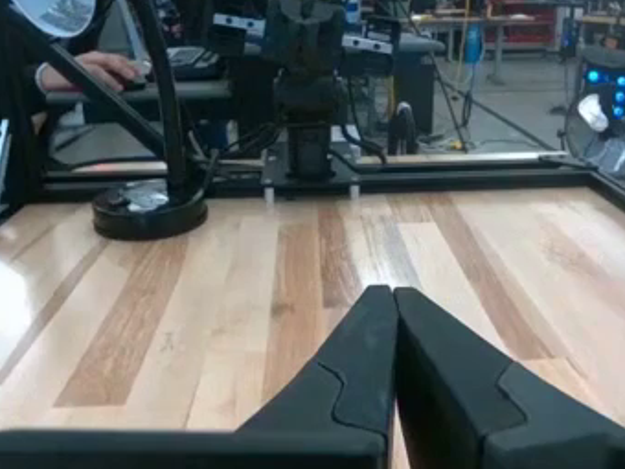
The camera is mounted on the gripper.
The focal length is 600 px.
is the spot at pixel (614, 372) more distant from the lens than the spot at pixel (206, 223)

no

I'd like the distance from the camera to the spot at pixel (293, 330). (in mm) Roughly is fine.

468

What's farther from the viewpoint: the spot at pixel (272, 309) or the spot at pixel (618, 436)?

spot at pixel (272, 309)

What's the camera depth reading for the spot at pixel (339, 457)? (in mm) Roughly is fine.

36

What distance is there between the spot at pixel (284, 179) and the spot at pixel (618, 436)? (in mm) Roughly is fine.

729

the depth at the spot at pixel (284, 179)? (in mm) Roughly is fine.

759

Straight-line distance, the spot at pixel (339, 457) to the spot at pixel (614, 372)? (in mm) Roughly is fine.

429

